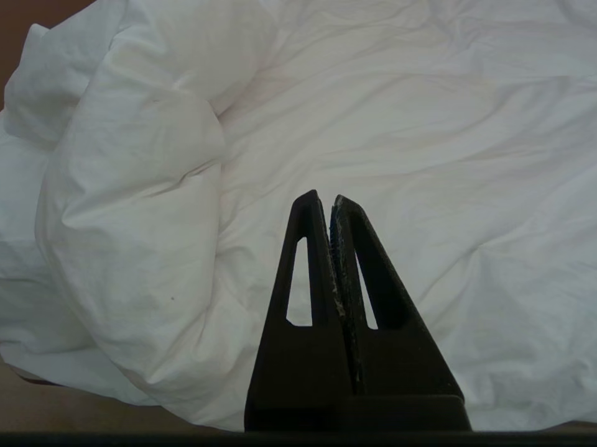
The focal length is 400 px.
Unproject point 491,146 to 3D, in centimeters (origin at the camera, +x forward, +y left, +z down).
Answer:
(46.6, -22.6, -9.0)

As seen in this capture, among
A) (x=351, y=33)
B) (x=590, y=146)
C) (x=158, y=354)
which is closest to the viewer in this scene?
(x=158, y=354)

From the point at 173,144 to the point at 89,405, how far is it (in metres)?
0.766

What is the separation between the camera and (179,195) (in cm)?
35.1

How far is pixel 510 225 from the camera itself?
40.9cm

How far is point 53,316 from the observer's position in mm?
550

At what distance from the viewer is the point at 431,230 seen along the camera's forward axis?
15.82 inches

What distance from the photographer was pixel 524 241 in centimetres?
39.9

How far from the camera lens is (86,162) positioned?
295 millimetres

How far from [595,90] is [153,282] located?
0.617 metres

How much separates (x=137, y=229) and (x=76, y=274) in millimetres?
58

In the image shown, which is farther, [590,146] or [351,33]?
[351,33]

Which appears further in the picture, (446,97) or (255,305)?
(446,97)

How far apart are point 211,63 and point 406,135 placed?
235 mm

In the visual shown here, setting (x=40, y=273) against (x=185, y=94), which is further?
(x=40, y=273)

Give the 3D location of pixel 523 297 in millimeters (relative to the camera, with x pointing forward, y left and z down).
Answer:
(381, -216, 72)

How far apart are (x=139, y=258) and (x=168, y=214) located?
0.142 feet

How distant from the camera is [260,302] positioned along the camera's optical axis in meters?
0.387

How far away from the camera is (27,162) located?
486 millimetres

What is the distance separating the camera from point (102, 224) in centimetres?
30.2

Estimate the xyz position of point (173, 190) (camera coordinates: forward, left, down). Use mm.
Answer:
(350, 109, -28)

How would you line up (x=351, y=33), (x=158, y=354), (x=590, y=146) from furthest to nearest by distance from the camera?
(x=351, y=33), (x=590, y=146), (x=158, y=354)

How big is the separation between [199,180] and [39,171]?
237mm
